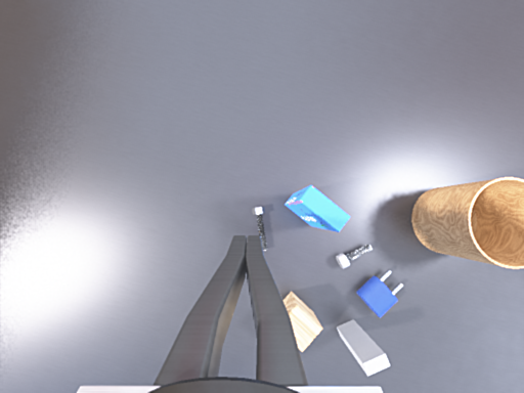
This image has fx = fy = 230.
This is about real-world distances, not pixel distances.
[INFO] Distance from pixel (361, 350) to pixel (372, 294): 5.7 cm
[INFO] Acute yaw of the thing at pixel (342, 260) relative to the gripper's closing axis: 26 degrees
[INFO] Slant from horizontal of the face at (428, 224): 90 degrees
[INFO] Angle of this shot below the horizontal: 86 degrees
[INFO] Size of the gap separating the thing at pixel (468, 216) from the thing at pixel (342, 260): 5.9 cm
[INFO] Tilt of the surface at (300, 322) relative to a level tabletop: 0 degrees
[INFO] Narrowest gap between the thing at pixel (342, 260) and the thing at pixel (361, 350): 5.9 cm
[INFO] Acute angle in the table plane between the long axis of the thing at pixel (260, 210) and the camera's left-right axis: 82 degrees
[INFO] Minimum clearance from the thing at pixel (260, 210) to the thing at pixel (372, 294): 11.0 cm
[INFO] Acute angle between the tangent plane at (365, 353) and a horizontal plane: 90 degrees
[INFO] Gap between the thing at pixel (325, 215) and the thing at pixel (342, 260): 4.2 cm
